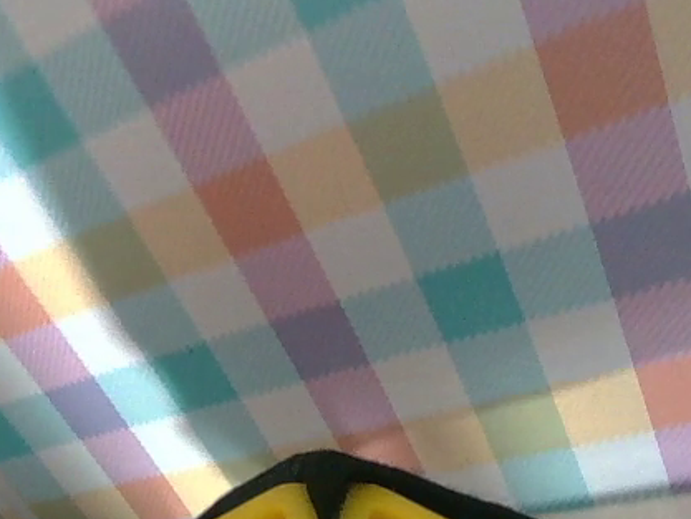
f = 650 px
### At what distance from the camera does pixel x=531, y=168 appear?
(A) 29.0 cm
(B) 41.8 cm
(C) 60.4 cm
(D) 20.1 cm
C

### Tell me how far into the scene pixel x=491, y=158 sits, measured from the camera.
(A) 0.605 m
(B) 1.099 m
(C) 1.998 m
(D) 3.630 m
A

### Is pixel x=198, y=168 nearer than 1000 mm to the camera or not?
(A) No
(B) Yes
B

